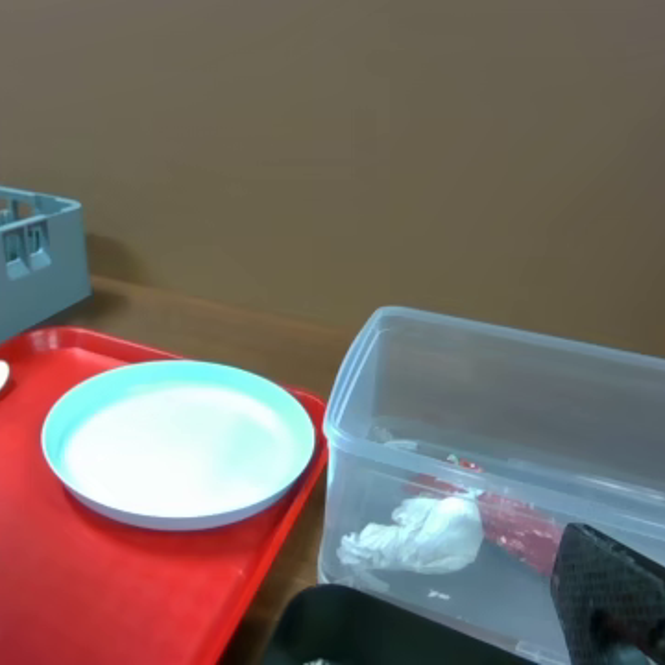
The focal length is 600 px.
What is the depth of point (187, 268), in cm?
67.3
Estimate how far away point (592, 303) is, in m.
0.534
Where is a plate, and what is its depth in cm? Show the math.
Location: (180, 436)
Opposite edges: (43, 445), (313, 445)
Apparent span = 313 - 43 = 270 px
Actual span ≈ 17.8 cm
Distance = focal length × actual span / apparent span = 600 × 17.8 / 270 = 39.6 cm
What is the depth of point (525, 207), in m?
0.523
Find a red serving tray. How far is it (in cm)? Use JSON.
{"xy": [106, 592], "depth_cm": 30.5}
